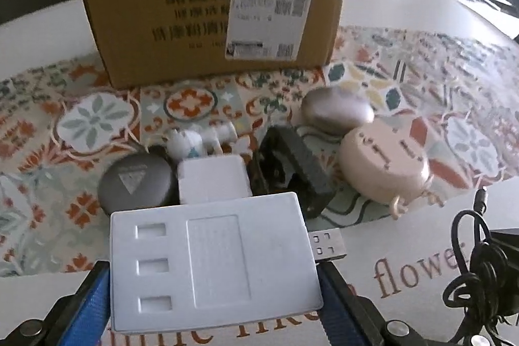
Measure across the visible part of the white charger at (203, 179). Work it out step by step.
Actual size ~ 4.3 cm
Opposite edges: (178, 183), (247, 174)
Size in the image = sqrt((247 - 178)**2 + (183 - 174)**2) = 70 px
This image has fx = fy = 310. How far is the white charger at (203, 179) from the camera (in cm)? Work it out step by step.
Depth = focal length * actual size / size in the image = 310 * 4.3 / 70 = 19.0 cm
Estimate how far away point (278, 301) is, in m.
0.101
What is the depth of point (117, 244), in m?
0.112
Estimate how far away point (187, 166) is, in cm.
19.9
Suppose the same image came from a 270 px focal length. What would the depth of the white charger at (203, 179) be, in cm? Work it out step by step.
Depth = focal length * actual size / size in the image = 270 * 4.3 / 70 = 16.6 cm
